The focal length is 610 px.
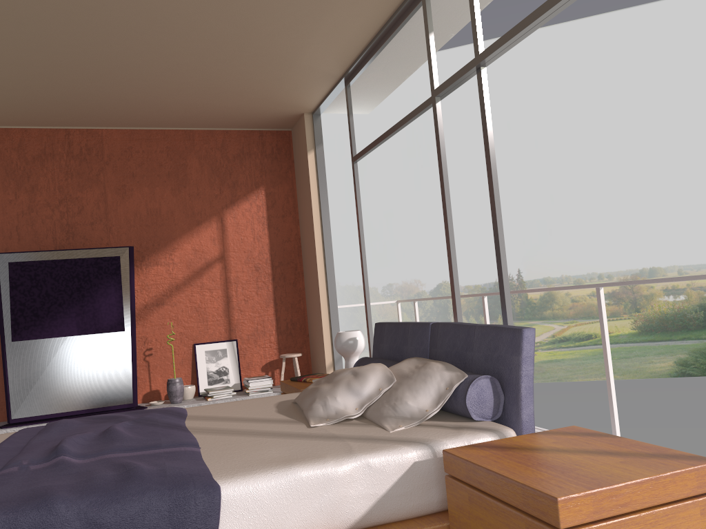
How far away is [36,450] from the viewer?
2.57m

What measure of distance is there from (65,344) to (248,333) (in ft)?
6.01

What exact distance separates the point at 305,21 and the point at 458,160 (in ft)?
62.9

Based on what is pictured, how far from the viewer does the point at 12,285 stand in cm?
561

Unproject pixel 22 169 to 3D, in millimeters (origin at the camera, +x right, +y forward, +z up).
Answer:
(-3295, 6093, 952)

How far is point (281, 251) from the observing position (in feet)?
22.6

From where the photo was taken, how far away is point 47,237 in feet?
20.1

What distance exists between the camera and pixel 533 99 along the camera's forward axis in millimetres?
22096

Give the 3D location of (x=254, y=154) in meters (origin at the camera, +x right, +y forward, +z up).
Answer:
(-1.11, 6.88, 1.24)

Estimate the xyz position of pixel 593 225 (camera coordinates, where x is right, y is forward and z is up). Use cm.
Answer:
(836, 2128, 136)

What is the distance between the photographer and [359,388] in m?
2.86

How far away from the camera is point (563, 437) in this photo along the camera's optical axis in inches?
84.5

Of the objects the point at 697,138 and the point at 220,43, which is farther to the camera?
the point at 697,138

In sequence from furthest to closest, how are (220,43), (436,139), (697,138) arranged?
1. (697,138)
2. (220,43)
3. (436,139)

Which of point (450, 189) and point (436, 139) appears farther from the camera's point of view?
point (450, 189)

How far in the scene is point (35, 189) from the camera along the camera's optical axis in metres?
6.12

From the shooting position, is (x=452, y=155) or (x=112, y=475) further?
(x=452, y=155)

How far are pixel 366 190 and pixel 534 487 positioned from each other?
900 inches

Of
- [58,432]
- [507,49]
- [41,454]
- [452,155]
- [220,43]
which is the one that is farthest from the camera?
[452,155]

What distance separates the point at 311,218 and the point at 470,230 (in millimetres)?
16967

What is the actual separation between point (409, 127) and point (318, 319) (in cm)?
1833

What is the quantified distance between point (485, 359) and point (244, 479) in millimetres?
1217

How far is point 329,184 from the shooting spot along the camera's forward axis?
24770mm
